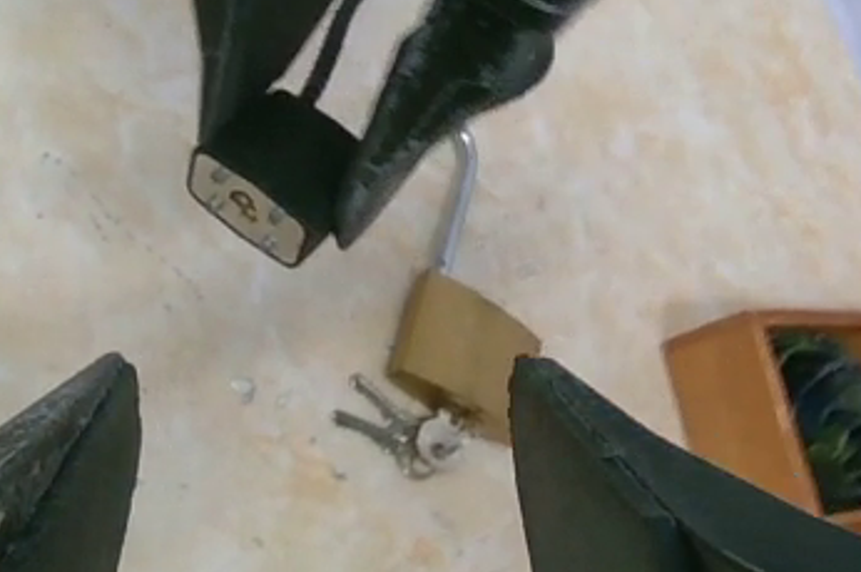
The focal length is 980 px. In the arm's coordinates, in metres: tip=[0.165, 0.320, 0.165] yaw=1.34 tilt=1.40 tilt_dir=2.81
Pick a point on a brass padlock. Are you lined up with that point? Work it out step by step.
Brass padlock: at (459, 344)
Spot straight below the gripper: (46, 550)
Offset right in the picture ~ 0.131 m
Offset up in the picture ~ 0.082 m
Picture right, in the arm's axes = (cos(yaw), sin(yaw)) = (cos(1.34), sin(1.34)) = (0.229, 0.973)
Picture up, in the arm's axes = (-sin(yaw), cos(yaw)) = (-0.973, 0.229)
Move = offset right * picture right + offset up * picture up = 0.131 * (0.229, 0.973) + 0.082 * (-0.973, 0.229) = (-0.050, 0.146) m
Goal = tip + move = (0.165, 0.320) + (-0.050, 0.146) = (0.115, 0.466) m
Distance to move = sqrt((-0.050)**2 + 0.146**2) = 0.154 m
Lined up (within 0.02 m)? 0.154 >= 0.02, so no
